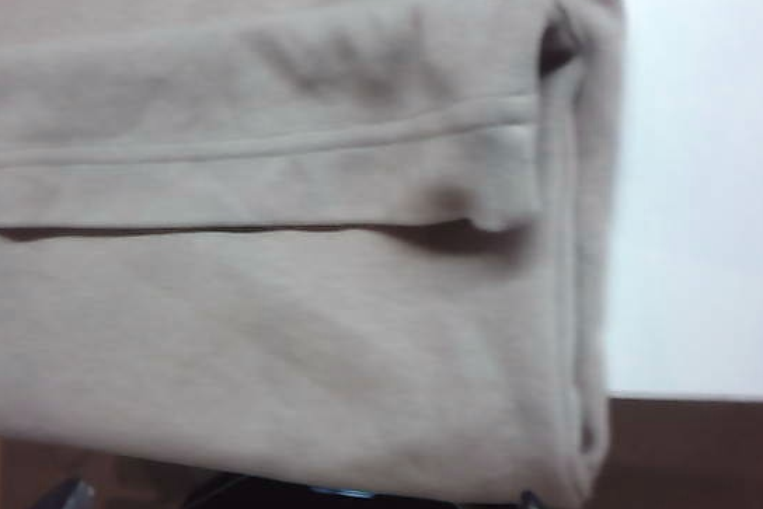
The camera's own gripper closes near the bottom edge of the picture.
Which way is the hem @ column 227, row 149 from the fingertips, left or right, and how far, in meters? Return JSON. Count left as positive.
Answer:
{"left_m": 0.032}
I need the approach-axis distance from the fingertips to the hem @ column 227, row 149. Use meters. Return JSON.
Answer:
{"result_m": 0.110}
